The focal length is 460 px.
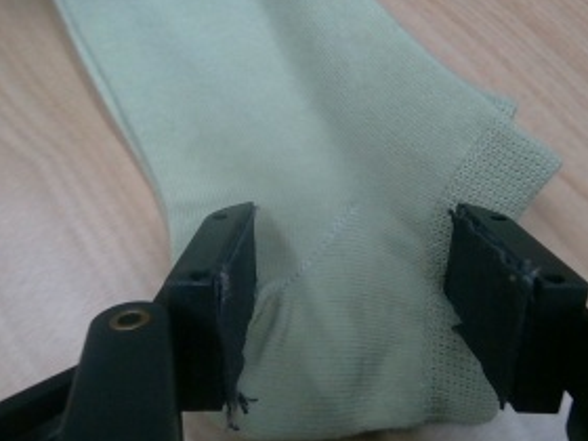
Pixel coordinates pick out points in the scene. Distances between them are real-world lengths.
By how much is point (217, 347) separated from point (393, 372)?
0.123ft

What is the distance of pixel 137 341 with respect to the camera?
0.206ft

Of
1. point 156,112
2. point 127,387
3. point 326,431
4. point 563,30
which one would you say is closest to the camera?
point 127,387

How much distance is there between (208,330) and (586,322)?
0.186 ft

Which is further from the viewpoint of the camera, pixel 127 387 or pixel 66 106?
pixel 66 106

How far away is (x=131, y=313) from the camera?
0.069 m

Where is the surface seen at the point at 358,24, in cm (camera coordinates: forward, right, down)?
(12.4, 1.8, -5.4)

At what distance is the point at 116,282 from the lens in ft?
0.369

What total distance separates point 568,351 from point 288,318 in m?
0.050

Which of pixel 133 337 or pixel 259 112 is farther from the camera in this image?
pixel 259 112

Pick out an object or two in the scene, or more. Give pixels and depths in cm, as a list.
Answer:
- sock (305, 129): 11.0 cm

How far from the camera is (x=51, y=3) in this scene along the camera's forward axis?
14.1cm

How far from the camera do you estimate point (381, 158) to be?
0.333 feet

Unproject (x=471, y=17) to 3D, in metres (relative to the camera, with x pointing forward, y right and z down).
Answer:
(0.143, 0.057, -0.065)

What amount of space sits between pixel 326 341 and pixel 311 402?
0.012 metres

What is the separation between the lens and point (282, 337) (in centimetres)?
9.1

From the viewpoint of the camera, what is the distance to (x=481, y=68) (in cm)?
13.7

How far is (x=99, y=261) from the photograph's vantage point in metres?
0.114
